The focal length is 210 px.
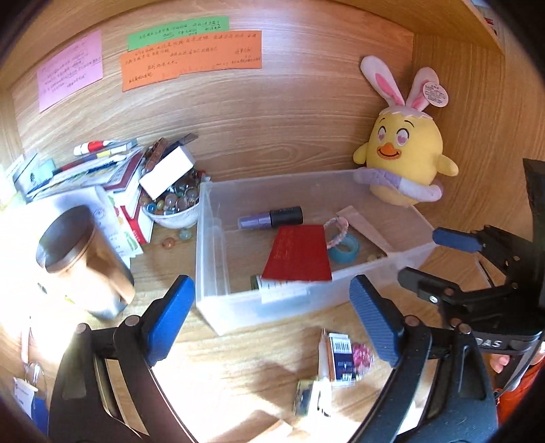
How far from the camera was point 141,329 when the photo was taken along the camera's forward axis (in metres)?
0.07

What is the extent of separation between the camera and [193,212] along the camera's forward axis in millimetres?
259

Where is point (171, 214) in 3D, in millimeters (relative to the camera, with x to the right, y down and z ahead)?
(-128, -8, 246)

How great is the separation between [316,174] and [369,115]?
0.21 m

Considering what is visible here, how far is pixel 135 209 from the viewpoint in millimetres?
240

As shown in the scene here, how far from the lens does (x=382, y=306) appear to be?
0.08 meters

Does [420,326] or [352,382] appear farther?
[352,382]

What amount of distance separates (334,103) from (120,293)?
406 millimetres

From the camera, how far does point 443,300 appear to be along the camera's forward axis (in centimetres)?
9.5

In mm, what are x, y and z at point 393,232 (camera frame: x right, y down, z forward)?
(176, 17, 267)

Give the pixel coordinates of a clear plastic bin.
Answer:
[218,239]

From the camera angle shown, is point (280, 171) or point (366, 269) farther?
point (280, 171)

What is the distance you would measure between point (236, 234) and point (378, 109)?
1.178 ft

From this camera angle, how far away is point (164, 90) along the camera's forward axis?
0.745ft

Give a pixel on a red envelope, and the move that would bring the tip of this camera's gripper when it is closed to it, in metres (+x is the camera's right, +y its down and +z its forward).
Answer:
(300, 254), offset (0.026, -0.003, 0.060)

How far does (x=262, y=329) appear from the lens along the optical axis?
0.627 feet

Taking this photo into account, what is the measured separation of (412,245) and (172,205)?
0.32 metres

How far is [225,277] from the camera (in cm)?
23.6

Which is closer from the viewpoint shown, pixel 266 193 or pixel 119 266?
pixel 119 266
